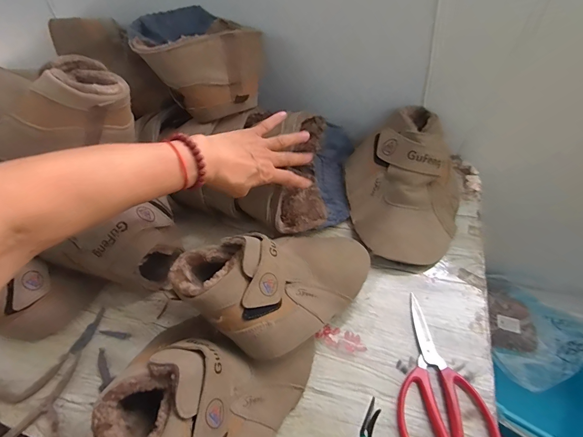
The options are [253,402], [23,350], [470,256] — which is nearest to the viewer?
[253,402]

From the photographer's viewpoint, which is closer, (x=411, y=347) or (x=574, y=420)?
(x=411, y=347)

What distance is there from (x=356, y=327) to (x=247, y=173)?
0.249 meters

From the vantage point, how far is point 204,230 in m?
0.552

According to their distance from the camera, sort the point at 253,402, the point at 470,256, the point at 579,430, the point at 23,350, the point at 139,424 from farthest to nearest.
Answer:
the point at 579,430 > the point at 470,256 > the point at 23,350 > the point at 253,402 > the point at 139,424

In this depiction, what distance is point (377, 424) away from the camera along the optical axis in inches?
15.28

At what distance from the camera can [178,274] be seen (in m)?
0.365

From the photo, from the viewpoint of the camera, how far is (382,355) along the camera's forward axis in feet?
1.429

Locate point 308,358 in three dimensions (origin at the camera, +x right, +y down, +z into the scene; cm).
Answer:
(1.9, 16.6, 40.3)

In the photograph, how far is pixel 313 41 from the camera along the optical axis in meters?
0.654

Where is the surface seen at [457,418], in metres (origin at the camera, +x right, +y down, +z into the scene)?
(0.180, 0.220, 0.390)

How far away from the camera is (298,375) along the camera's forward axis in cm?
39.6

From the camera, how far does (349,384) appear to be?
41.2cm

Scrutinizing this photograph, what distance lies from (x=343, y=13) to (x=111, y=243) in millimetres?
541

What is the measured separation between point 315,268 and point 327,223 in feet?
0.365

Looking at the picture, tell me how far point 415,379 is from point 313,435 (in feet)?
0.448

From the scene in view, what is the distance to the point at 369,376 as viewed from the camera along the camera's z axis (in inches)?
16.44

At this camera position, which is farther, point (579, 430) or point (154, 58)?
point (579, 430)

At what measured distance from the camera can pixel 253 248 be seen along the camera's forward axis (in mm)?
371

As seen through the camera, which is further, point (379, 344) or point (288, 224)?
point (288, 224)

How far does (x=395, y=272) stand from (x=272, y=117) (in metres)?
0.286

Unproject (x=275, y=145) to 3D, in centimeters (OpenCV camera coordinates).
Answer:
(-2.2, -9.7, 44.9)

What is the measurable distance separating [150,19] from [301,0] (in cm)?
27.1
